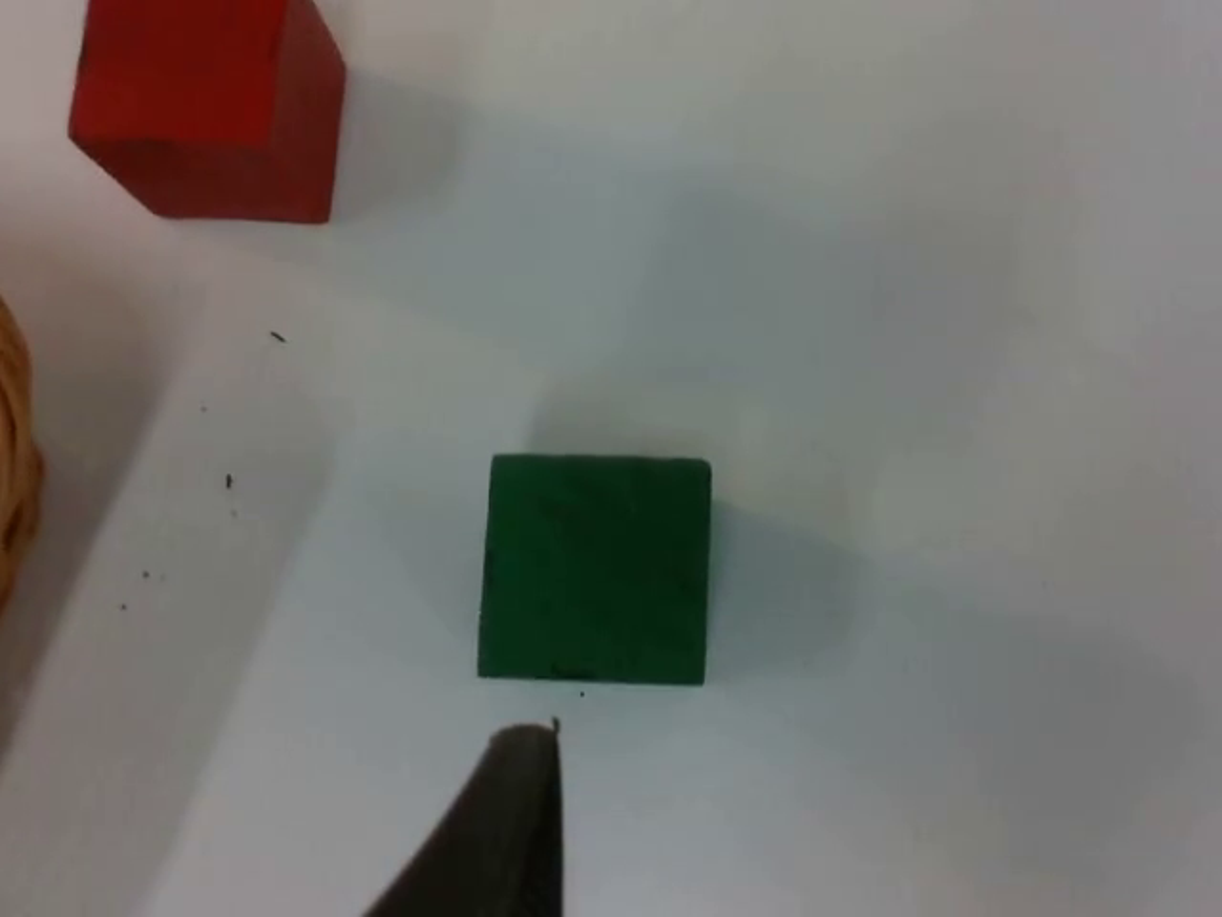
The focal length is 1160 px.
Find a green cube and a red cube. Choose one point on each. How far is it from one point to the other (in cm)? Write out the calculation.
Green cube: pixel (594, 568), depth ≈ 24.6 cm
Red cube: pixel (207, 98), depth ≈ 27.4 cm
Difference in the image plane ≈ 14.1 cm
Depth difference = 27.4 - 24.6 = 2.8 cm
Distance = sqrt(difference in the image plane^2 + depth difference^2) = sqrt(14.1^2 + 2.8^2) = 14.4 cm
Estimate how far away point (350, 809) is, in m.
0.291
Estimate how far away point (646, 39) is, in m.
0.325
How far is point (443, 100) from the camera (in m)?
0.325
